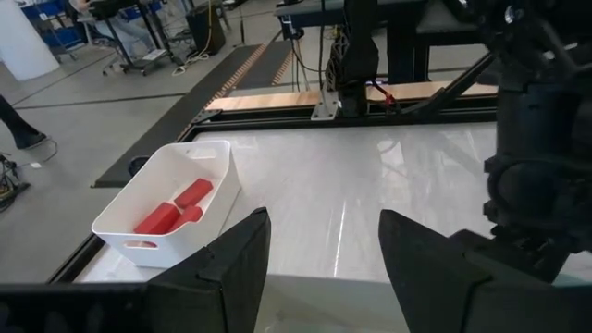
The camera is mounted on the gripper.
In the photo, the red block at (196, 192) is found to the left of the gripper.
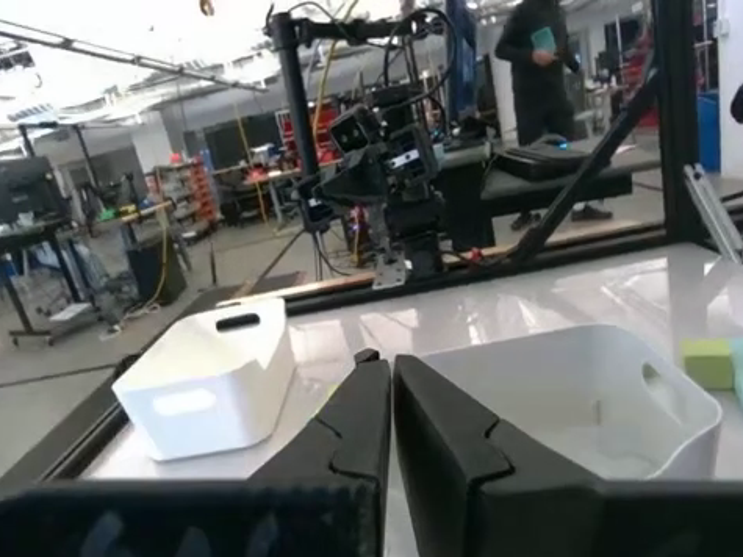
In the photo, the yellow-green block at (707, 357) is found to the right of the gripper.
